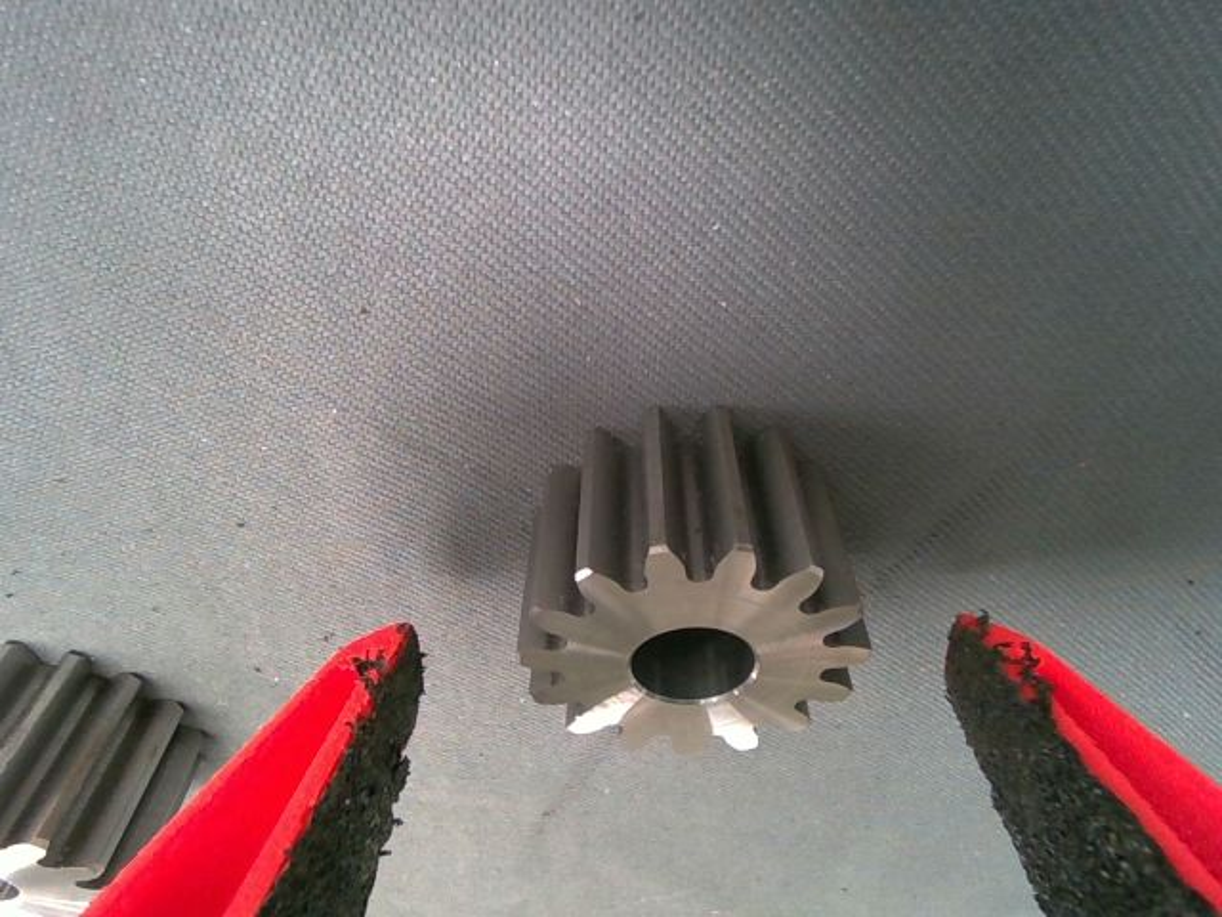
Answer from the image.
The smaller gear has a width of 4 centimeters.
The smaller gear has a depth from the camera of 8 centimeters.
